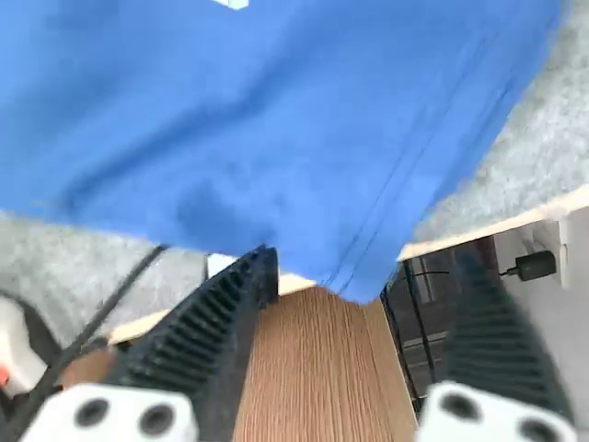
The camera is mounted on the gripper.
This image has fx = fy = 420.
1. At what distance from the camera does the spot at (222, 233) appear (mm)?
170mm
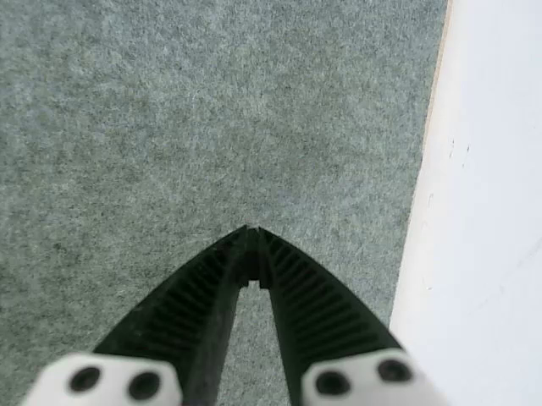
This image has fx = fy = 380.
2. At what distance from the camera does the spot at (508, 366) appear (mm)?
325mm
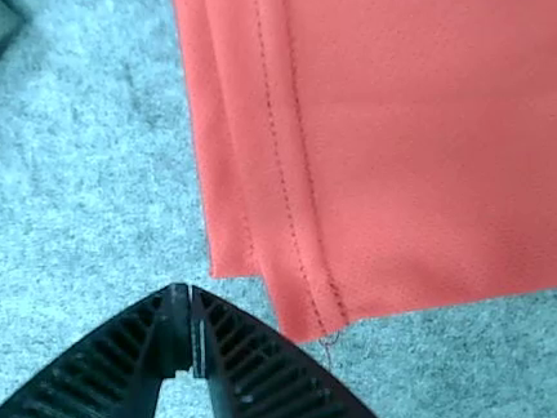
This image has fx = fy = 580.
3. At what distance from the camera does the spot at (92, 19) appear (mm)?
140mm
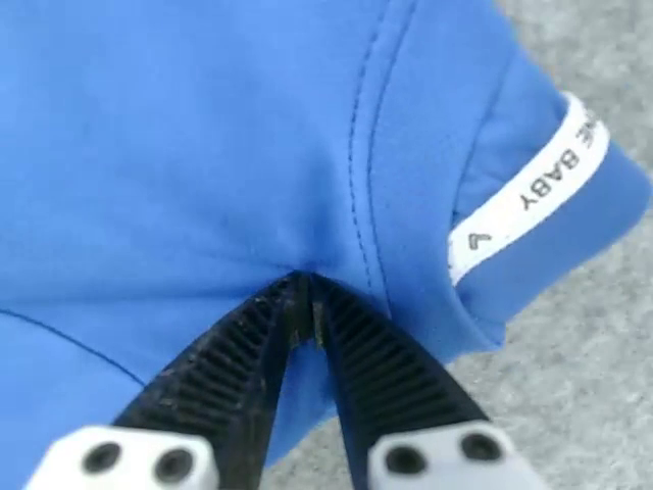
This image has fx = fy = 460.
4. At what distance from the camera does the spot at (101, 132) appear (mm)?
99mm
